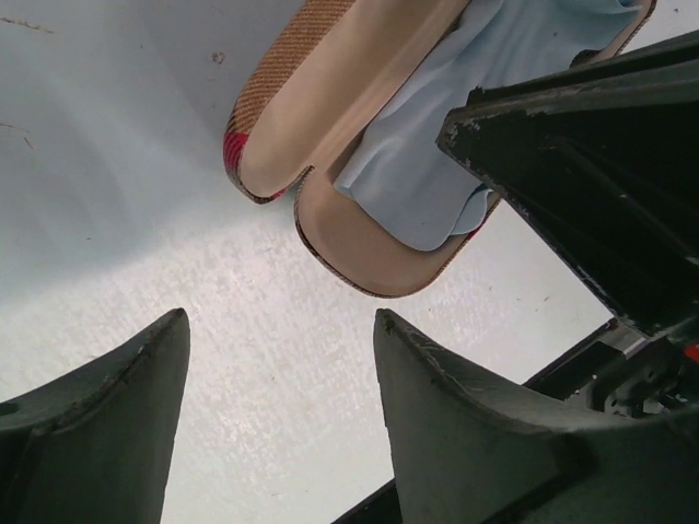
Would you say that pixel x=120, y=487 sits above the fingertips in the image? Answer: no
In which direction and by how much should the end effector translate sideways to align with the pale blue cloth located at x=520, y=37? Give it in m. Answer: 0.093 m right
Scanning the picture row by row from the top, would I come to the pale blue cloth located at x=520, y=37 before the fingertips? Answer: yes
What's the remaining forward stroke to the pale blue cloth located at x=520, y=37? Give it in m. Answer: 0.101 m
